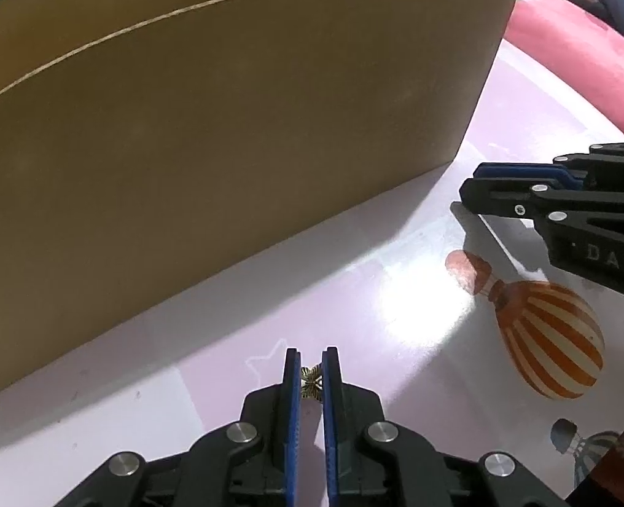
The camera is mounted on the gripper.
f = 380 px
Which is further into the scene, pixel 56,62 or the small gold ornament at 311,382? the small gold ornament at 311,382
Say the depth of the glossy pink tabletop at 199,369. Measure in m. 0.137 meters
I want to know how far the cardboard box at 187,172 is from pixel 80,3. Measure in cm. 21.6 centimeters
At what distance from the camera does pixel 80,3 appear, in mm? 186 millimeters
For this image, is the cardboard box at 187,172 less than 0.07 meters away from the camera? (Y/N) N
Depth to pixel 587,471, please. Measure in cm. 11.1 centimeters
